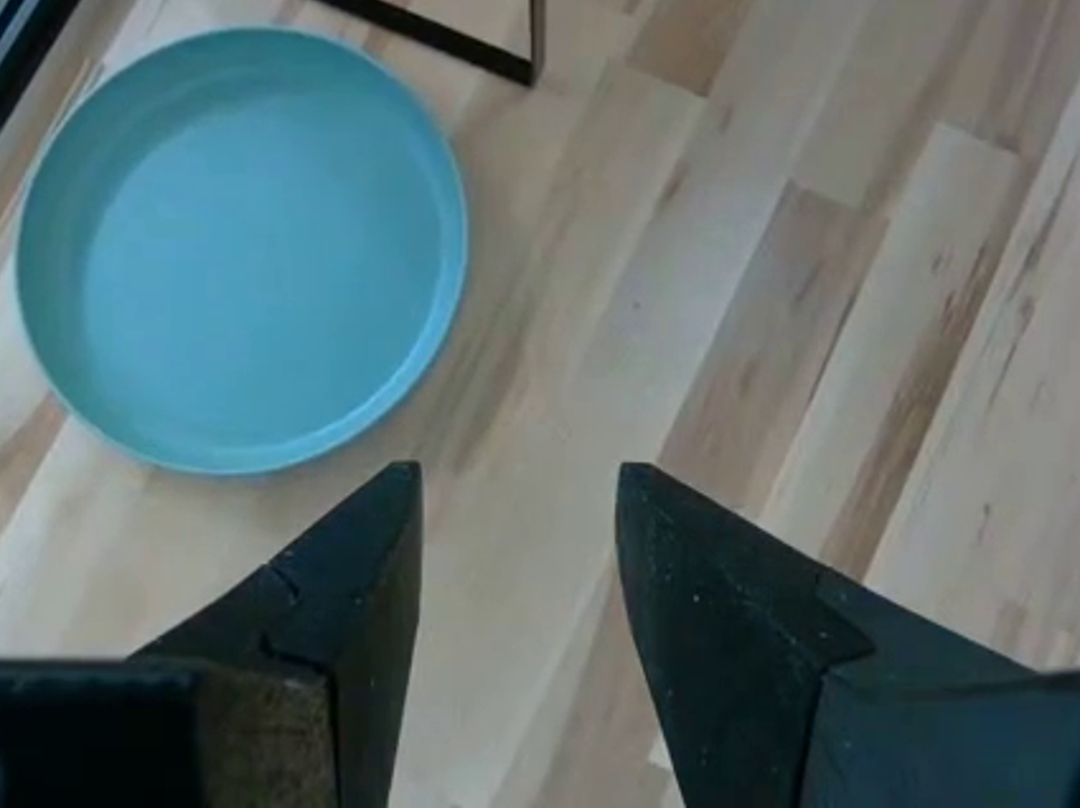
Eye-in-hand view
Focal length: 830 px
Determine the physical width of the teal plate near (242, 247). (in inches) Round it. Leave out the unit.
7
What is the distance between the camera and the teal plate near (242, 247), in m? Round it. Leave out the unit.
0.35
